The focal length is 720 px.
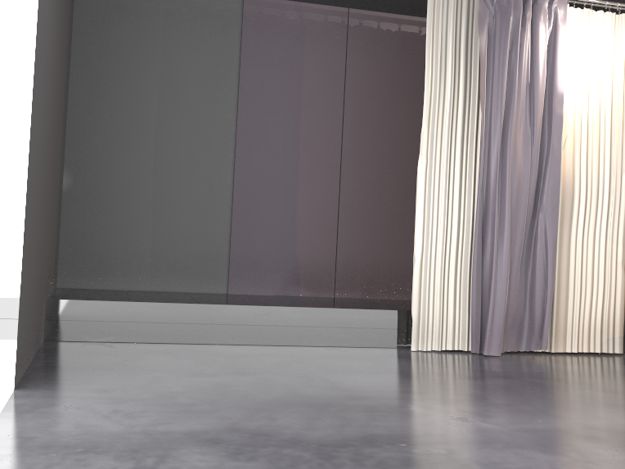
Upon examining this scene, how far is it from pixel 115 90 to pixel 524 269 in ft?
12.3

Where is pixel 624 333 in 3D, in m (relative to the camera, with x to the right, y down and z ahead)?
(2.66, 0.84, 6.38)

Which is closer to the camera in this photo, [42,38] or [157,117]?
[42,38]

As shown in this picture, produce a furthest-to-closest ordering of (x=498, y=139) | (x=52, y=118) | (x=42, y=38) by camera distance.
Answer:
(x=498, y=139) → (x=52, y=118) → (x=42, y=38)

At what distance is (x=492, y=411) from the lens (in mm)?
3729

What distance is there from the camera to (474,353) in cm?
579

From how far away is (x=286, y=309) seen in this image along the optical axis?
18.3 feet

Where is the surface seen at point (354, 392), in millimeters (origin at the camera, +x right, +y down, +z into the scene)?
(227, 857, 3976)

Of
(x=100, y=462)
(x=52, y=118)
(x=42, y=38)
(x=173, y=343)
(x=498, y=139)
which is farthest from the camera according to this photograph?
(x=498, y=139)

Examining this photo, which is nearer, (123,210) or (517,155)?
(517,155)

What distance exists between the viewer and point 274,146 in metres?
6.56

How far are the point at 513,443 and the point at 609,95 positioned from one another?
157 inches

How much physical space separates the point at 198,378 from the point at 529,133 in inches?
130

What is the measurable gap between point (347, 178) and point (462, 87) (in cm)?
144

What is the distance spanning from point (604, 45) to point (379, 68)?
1.92 m

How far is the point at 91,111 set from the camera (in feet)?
20.2

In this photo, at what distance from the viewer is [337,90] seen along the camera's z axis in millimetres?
6723

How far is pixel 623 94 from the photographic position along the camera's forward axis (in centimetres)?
619

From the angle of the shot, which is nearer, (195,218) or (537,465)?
(537,465)

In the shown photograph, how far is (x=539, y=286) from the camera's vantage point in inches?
230

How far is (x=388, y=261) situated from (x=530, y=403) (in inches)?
117

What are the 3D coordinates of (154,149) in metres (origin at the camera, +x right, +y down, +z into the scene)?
(-1.39, -0.75, 6.29)

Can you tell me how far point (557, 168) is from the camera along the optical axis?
5.85 metres
